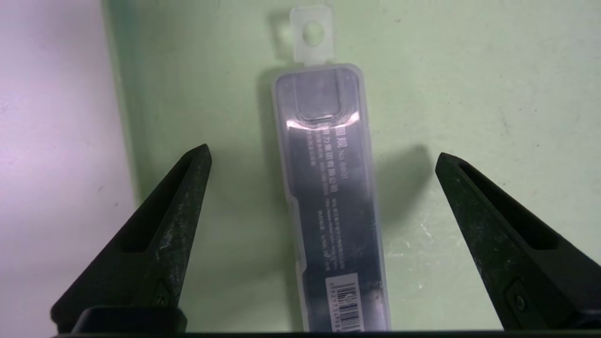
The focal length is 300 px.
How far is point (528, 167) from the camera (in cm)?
12.5
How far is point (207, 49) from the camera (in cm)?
11.0
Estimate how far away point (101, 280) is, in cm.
6.4
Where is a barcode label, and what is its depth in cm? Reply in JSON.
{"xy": [345, 310], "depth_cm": 12.0}
